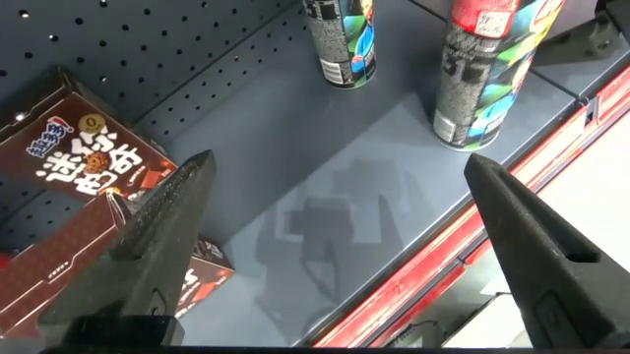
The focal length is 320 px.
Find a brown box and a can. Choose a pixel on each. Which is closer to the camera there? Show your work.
Brown box: pixel (71, 148), depth ~ 28.7 cm
Can: pixel (497, 29), depth ~ 20.1 cm
Compare the depths: 20.1 < 28.7
Closer: can
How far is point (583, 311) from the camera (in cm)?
7.1
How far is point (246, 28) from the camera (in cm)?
37.0
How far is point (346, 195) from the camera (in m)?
0.33
